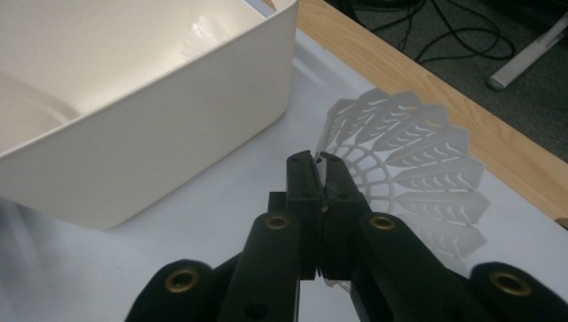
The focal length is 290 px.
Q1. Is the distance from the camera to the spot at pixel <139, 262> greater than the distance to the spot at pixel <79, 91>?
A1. No.

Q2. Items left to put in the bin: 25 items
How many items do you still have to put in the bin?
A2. 25 items

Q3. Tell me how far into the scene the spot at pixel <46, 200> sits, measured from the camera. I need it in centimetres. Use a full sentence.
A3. In this image, the depth of the spot at pixel <46, 200> is roughly 18.9cm.

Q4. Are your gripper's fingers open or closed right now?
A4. nearly closed, tips together

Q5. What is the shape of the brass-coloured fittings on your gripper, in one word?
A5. round

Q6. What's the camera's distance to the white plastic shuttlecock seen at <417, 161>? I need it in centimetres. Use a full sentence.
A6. The white plastic shuttlecock seen at <417, 161> sits 16.1cm from the camera.

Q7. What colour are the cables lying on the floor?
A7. black

